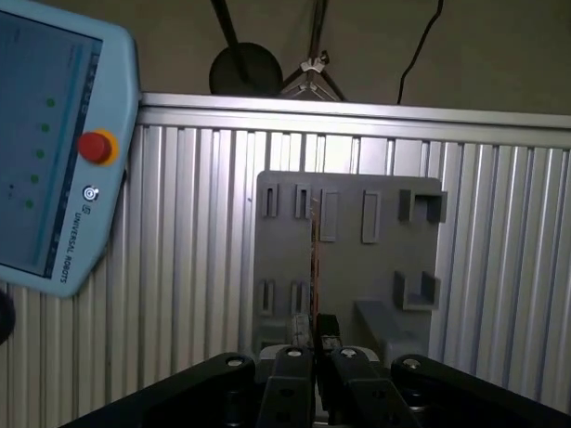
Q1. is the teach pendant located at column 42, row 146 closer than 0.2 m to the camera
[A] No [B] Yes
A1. A

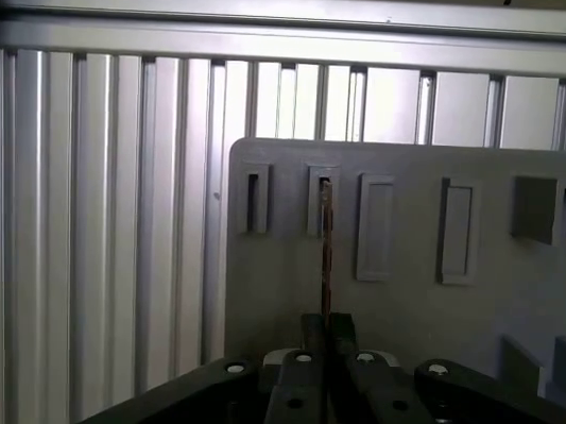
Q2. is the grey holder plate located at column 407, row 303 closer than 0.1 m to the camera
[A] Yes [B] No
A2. B

